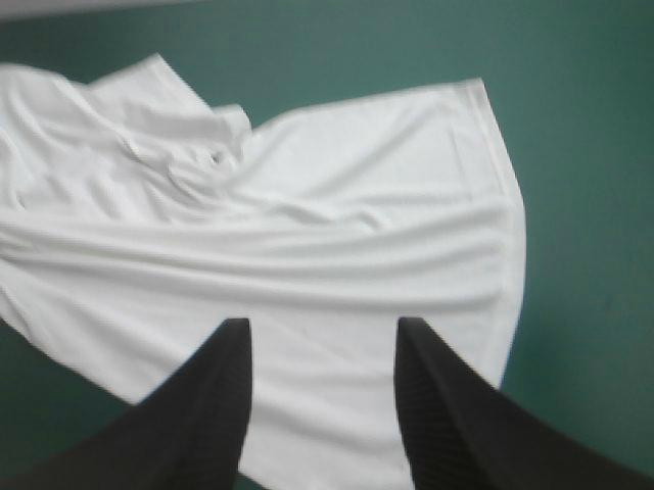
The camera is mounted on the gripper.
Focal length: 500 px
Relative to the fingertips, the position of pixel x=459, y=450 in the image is lower.
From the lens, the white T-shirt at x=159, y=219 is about 19 in away.
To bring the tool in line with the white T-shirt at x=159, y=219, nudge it left.
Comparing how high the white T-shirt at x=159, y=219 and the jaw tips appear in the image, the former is higher.
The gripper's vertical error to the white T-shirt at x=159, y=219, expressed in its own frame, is 4 in down.
